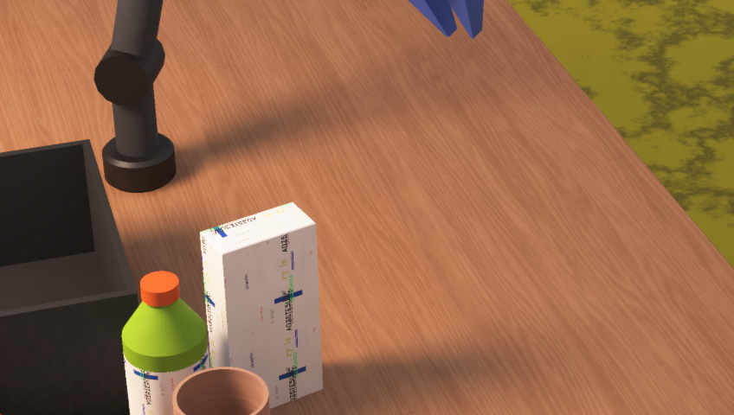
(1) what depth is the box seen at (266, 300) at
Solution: The camera is separated from the box seen at (266, 300) by 1.54 m.
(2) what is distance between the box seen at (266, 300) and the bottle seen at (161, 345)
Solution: Between the box seen at (266, 300) and the bottle seen at (161, 345), the distance is 0.10 m.
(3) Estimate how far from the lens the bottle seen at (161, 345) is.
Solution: In this image, the depth of the bottle seen at (161, 345) is roughly 1.48 m.
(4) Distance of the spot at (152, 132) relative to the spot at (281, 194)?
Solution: The estimated distance from the spot at (152, 132) to the spot at (281, 194) is 0.14 m.
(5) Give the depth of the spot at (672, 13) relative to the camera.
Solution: From the viewpoint of this photo, the spot at (672, 13) is 4.10 m away.
